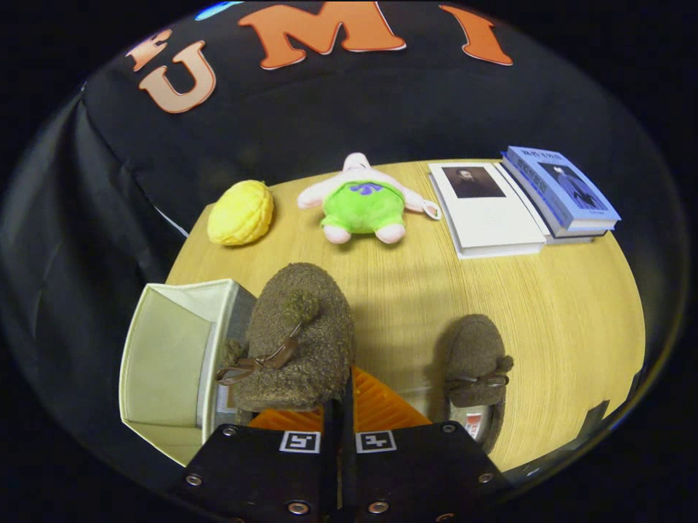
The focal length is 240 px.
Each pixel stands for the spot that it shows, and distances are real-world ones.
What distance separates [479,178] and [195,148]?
85.0cm

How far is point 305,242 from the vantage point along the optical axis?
1.565ft

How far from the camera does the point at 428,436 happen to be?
56 millimetres

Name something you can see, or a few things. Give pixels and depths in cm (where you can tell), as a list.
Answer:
- brown fuzzy shoe [297,341]
- open storage box [173,363]: 26.3 cm
- table [558,313]

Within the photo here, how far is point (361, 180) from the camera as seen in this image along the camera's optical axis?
0.377 m

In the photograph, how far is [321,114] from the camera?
0.524m

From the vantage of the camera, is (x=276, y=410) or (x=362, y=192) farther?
(x=362, y=192)

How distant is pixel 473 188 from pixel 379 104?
0.349 m

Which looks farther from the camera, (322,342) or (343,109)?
(343,109)

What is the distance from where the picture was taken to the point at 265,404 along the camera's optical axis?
0.085 metres

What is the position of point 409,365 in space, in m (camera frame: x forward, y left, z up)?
(0.290, -0.084, -0.161)

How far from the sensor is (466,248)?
0.347 metres

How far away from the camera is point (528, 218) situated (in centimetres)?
34.7

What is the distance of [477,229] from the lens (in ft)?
1.176

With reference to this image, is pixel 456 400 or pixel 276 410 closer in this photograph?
pixel 276 410

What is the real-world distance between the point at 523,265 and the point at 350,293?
308mm

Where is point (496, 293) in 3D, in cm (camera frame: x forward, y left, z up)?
(32.0, -23.1, -5.5)

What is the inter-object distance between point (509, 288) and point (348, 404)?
0.345 metres
